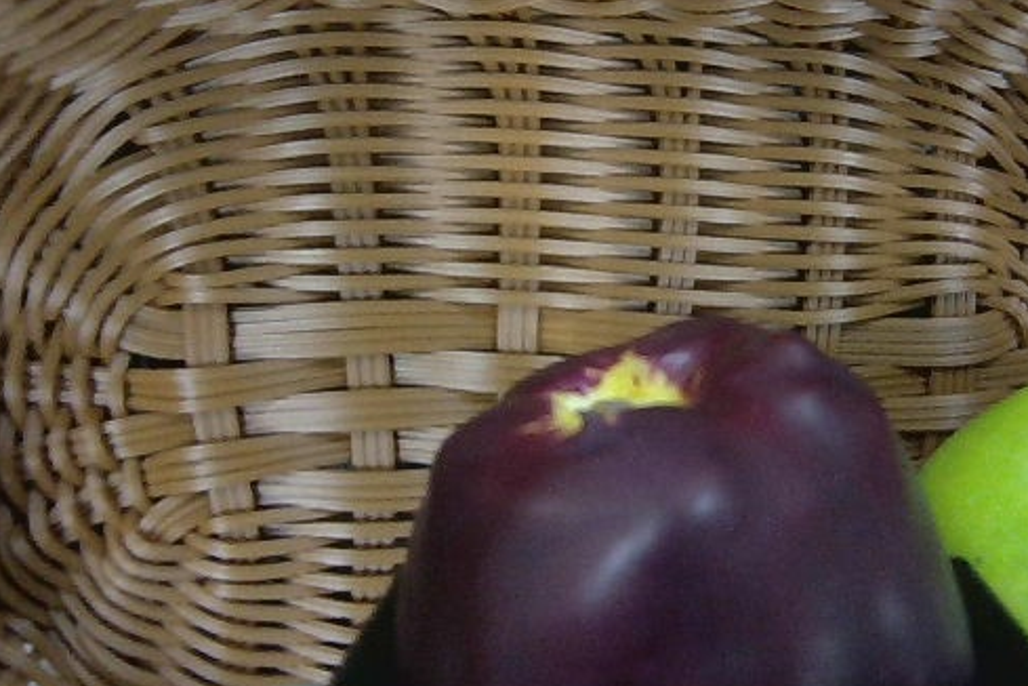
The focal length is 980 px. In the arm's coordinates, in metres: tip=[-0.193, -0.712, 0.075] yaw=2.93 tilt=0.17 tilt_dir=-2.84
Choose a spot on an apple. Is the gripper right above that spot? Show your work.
Apple: at (675, 550)
Where the gripper would land: (619, 499)
Gap right in the picture ≈ -0.009 m, after correcting for the viewing angle (in raw pixels, the point is right of the landing spot)
Gap up in the picture ≈ 0.024 m, after correcting for the viewing angle (in raw pixels, the point is below the landing spot)
Picture right, in the arm's axes = (cos(yaw), sin(yaw)) = (cos(2.93), sin(2.93)) = (-0.978, 0.210)
Picture up, in the arm's axes = (-sin(yaw), cos(yaw)) = (-0.210, -0.978)
Move = gap right * picture right + gap up * picture up = -0.009 * (-0.978, 0.210) + 0.024 * (-0.210, -0.978) = (0.004, -0.025) m
Target = tip + move = (-0.193, -0.712) + (0.004, -0.025) = (-0.189, -0.737) m
Distance to move = sqrt(0.004^2 + (-0.025)^2) = 0.025 m
Lined up (within 0.02 m)? 0.025 >= 0.02, so no
